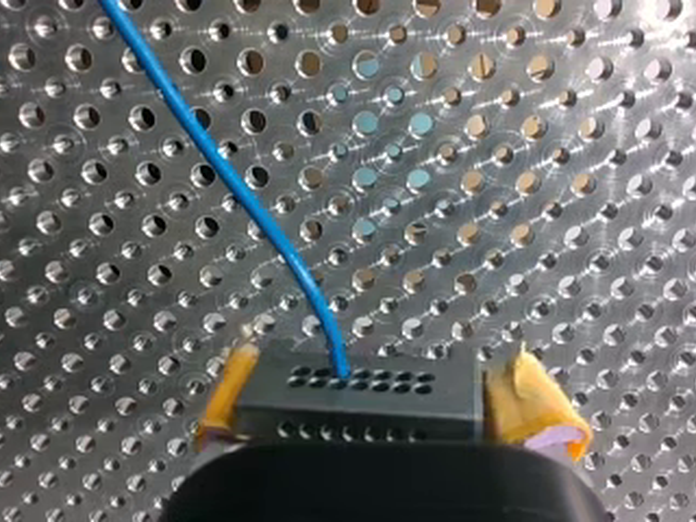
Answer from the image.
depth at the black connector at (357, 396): 0.112 m.
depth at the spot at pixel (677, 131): 0.232 m.
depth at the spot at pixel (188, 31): 0.232 m.
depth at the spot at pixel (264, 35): 0.231 m.
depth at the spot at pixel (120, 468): 0.296 m.
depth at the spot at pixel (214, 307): 0.267 m.
